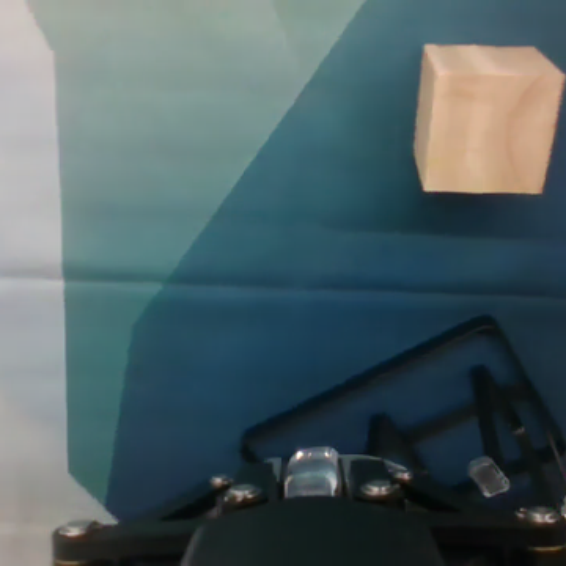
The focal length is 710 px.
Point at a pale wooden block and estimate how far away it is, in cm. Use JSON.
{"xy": [492, 87], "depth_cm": 33.0}
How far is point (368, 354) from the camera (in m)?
0.474
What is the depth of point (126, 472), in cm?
52.6
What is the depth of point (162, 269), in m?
0.447
